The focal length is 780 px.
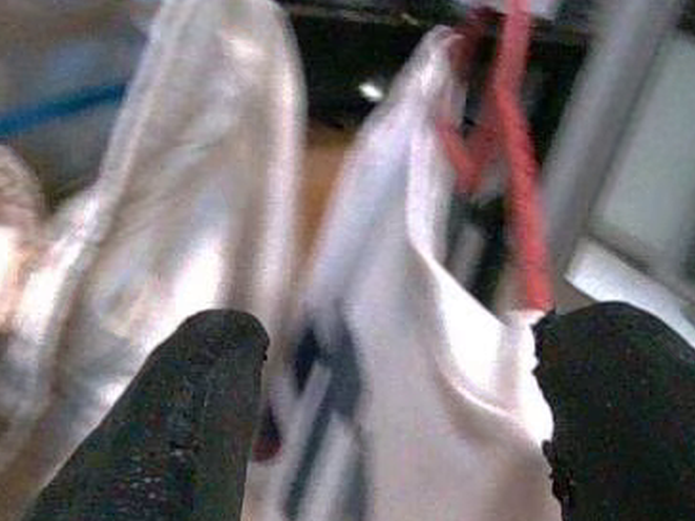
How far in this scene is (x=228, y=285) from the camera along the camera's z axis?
319 mm

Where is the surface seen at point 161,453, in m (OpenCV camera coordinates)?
(-0.016, 0.017, 0.067)

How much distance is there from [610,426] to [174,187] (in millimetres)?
212

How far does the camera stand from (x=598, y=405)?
3.22 inches

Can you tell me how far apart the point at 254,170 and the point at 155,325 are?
10.0 cm

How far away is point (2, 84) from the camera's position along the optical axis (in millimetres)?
291

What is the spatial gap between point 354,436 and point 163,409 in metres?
0.215

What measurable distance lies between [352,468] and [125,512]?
0.740 ft

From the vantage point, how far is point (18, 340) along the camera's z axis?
25.0 cm

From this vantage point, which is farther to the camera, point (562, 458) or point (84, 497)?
point (562, 458)

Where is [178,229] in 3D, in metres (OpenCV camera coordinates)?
(-0.061, -0.011, 0.281)

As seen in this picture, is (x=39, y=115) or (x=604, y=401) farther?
(x=39, y=115)

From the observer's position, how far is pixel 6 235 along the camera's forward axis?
26.2cm

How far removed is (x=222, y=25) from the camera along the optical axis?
24.9 centimetres

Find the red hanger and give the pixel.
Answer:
(508, 96)

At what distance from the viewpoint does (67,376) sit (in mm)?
266

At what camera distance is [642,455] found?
0.237 feet

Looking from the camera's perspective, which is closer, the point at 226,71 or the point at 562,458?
the point at 562,458
